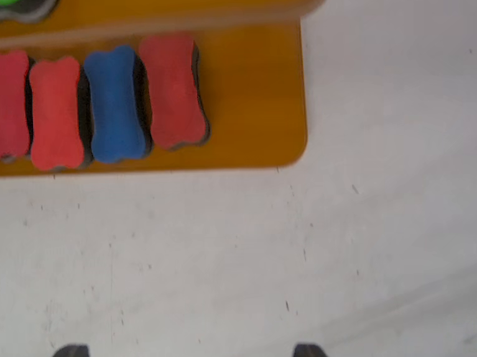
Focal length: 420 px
The span of the blue eraser seen at (111,69) along its longest direction is 6.8 cm.
